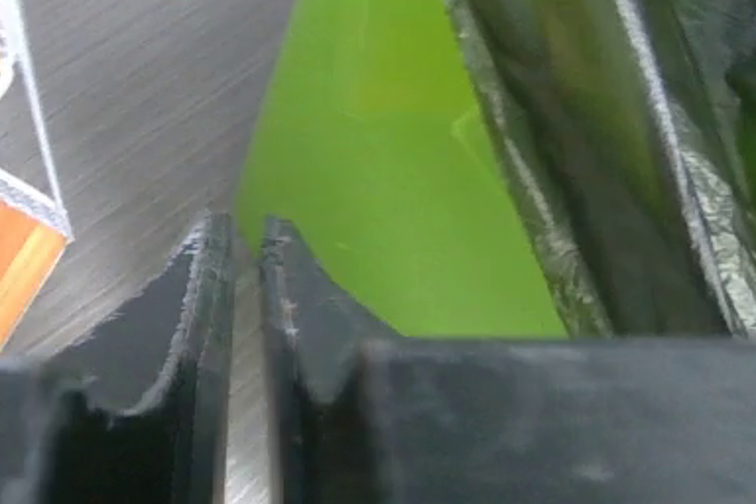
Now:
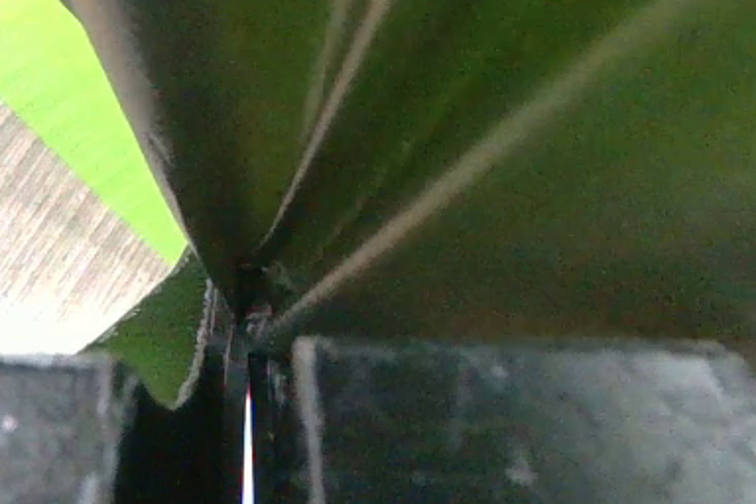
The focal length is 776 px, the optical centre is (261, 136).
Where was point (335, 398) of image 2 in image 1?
on the gripper
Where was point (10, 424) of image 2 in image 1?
on the gripper
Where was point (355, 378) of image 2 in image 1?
on the gripper
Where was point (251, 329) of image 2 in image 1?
on the gripper
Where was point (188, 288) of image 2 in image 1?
on the gripper
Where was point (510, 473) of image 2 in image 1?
on the gripper
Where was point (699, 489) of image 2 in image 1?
on the gripper
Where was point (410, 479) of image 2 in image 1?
on the gripper
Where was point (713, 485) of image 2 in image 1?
on the gripper
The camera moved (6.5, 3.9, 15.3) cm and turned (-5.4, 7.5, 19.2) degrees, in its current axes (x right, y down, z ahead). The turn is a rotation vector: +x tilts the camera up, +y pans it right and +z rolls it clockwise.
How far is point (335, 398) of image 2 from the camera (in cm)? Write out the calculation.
Same point in image 1: it moves with the camera, so can't triangulate
Depth ≈ 3.4 cm
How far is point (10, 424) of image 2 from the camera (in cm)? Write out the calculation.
Same point in image 1: it moves with the camera, so can't triangulate
Depth ≈ 3.2 cm
